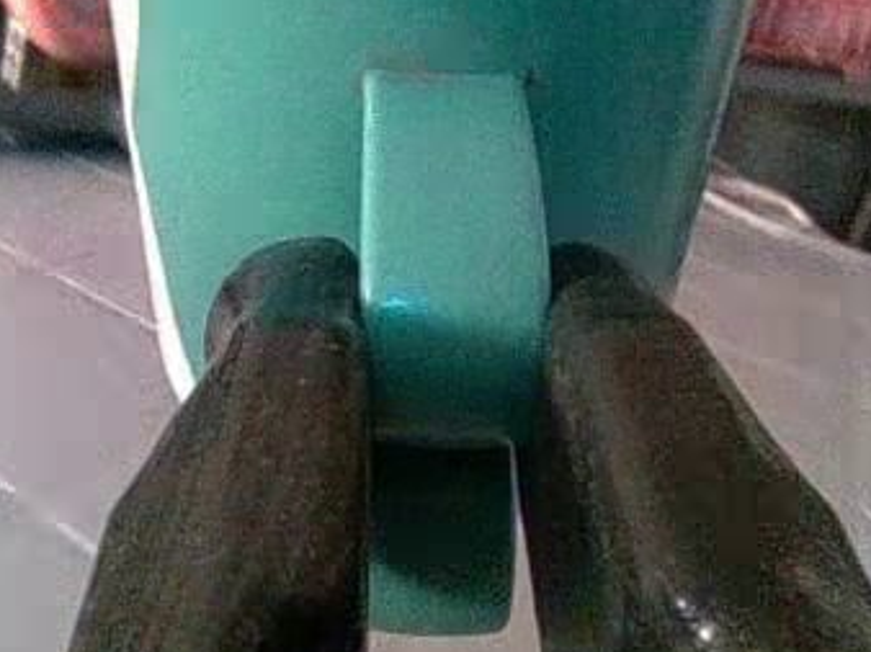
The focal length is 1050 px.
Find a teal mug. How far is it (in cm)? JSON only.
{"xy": [429, 14], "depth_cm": 9.5}
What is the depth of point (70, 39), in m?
0.586
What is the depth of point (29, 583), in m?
0.239
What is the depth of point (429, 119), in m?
0.093
